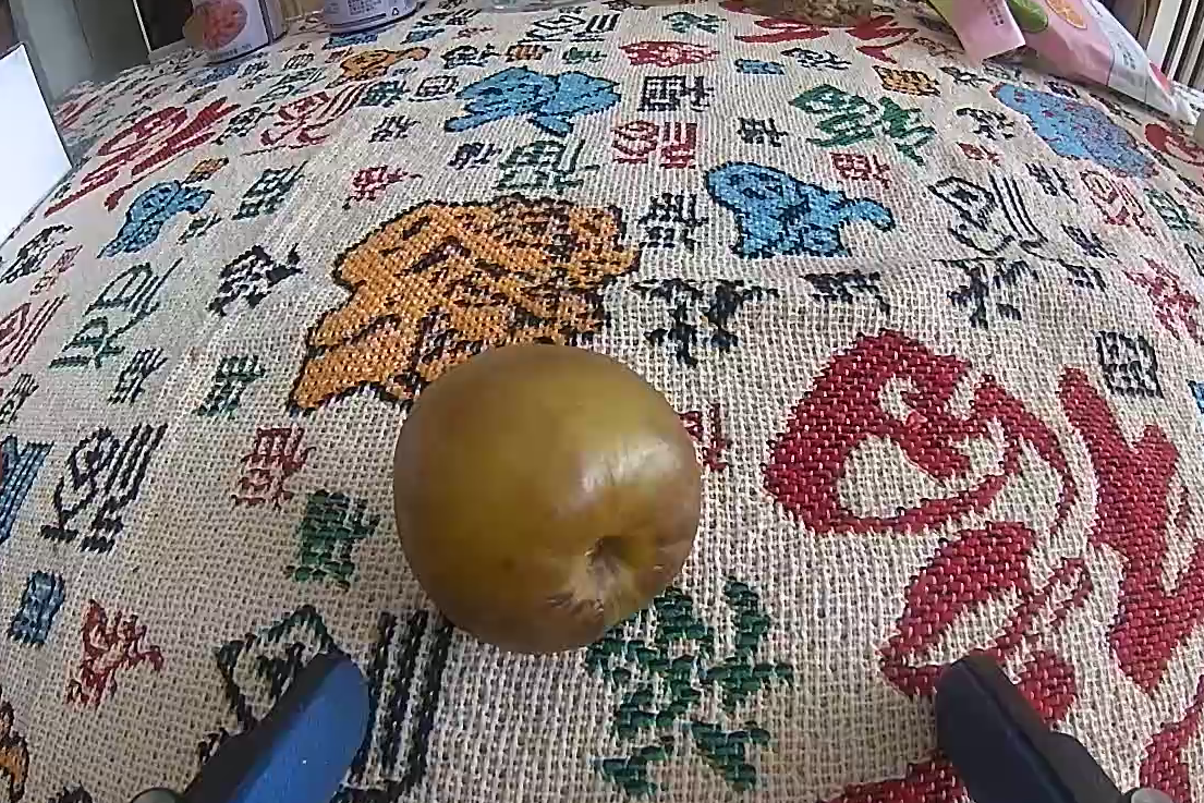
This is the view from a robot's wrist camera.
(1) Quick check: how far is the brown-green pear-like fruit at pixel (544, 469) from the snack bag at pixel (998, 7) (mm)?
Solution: 378 millimetres
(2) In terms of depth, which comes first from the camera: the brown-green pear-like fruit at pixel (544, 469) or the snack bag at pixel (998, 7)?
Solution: The brown-green pear-like fruit
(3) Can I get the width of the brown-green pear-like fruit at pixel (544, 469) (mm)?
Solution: 45 millimetres
